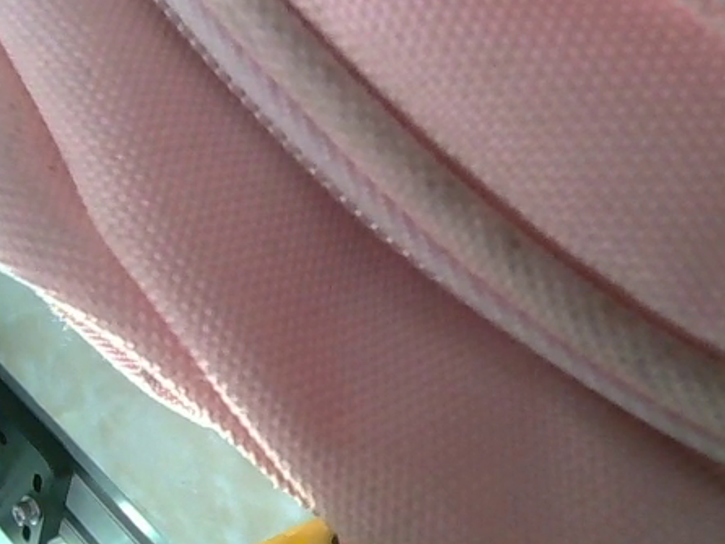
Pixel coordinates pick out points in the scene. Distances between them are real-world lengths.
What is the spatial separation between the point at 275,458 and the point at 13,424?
286 millimetres

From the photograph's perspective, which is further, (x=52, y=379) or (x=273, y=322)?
(x=52, y=379)

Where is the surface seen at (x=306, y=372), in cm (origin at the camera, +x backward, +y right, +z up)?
(-6.0, -0.5, -1.0)

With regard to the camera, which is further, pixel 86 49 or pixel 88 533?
pixel 88 533

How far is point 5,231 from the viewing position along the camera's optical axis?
0.064 meters

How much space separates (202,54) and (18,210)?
0.024 meters

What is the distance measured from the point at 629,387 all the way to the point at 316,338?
0.100 ft

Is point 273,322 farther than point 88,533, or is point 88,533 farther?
point 88,533

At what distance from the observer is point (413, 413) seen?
60mm

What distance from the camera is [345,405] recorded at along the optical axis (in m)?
0.060

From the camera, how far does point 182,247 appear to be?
0.061m

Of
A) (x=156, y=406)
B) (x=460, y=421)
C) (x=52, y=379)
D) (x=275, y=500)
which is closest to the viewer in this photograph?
(x=460, y=421)

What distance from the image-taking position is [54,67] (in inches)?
2.49

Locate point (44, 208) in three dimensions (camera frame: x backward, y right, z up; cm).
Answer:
(-6.5, -3.2, 0.6)

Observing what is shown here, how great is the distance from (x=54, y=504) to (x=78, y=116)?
0.289 meters

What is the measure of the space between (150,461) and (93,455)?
39 millimetres

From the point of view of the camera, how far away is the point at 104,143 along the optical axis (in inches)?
2.45

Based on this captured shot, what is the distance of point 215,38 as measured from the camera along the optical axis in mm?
64

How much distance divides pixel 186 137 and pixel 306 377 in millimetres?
26

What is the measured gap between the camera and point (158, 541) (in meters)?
0.263

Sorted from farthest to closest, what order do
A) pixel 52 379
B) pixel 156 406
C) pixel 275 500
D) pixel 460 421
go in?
pixel 52 379, pixel 156 406, pixel 275 500, pixel 460 421

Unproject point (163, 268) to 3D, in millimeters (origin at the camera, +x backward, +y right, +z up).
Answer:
(-61, -19, 0)

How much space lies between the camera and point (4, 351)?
0.306 meters
